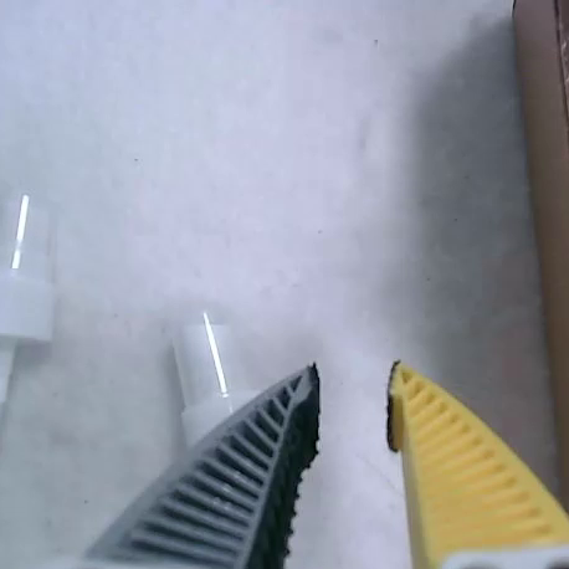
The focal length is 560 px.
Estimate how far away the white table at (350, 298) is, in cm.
17.0
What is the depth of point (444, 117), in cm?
17.4
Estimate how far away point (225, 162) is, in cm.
17.8
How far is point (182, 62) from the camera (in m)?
0.186
